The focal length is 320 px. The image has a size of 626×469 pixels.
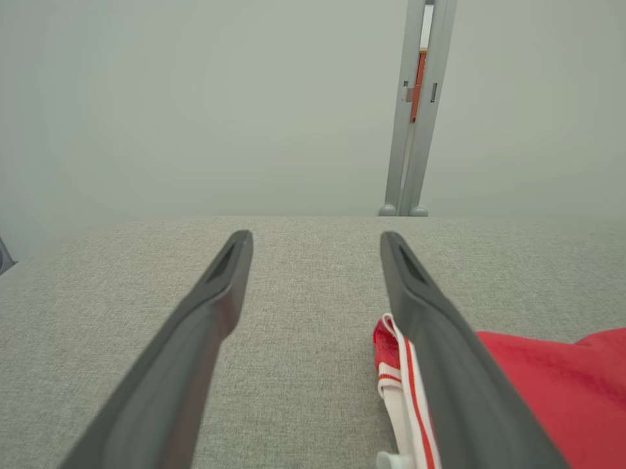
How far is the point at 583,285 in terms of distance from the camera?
287 mm

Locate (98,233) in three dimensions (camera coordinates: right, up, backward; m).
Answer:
(-0.269, 0.001, -0.389)

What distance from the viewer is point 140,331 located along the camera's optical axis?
24.5 centimetres

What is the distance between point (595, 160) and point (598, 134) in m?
0.06

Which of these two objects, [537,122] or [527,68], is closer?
[527,68]

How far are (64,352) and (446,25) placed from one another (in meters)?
0.69

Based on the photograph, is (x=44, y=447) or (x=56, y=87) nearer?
(x=44, y=447)

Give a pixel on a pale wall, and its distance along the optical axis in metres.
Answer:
(150, 98), 0.609 metres

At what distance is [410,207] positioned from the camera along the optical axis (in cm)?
72.9

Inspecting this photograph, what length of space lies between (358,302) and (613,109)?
2.318 feet

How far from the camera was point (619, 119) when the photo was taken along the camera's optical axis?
608 millimetres

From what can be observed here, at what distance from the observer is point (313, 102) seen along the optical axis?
614 millimetres

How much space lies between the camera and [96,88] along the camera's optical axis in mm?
597

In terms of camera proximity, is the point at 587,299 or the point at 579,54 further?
the point at 579,54

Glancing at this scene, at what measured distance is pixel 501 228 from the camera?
387 mm

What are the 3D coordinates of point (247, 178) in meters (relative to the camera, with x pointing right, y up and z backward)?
(-0.144, 0.125, -0.696)

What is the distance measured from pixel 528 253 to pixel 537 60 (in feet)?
1.45

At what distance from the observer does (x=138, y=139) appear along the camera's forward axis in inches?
25.62
